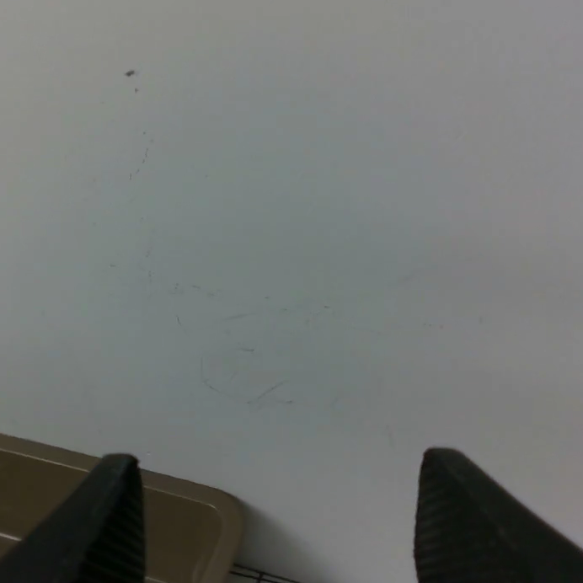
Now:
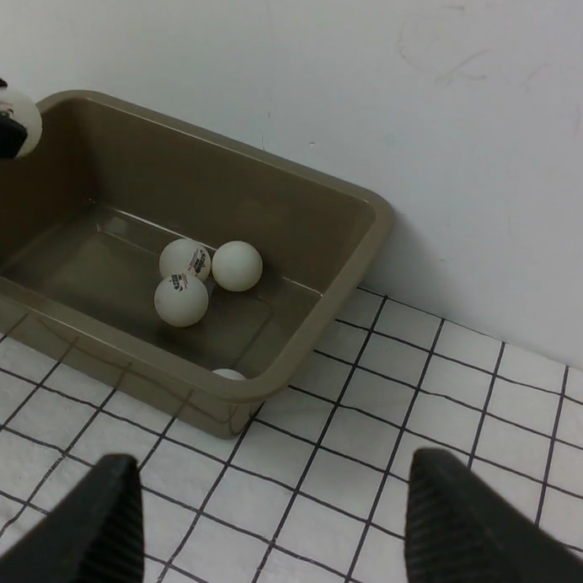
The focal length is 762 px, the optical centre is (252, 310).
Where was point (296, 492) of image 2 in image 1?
out of view
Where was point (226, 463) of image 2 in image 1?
out of view
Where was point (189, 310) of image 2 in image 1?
out of view
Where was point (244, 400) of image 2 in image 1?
out of view
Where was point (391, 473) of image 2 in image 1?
out of view
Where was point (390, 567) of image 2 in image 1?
out of view
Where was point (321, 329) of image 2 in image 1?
out of view
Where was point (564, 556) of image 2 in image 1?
on the gripper
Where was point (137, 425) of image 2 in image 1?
out of view
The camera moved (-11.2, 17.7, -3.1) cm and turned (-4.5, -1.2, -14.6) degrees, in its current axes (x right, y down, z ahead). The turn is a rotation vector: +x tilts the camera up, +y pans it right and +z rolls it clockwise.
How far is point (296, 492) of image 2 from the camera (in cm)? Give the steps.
In image 1: out of view, so can't triangulate
Depth ≈ 47.7 cm
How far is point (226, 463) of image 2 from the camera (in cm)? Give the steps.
In image 1: out of view, so can't triangulate
Depth ≈ 48.8 cm
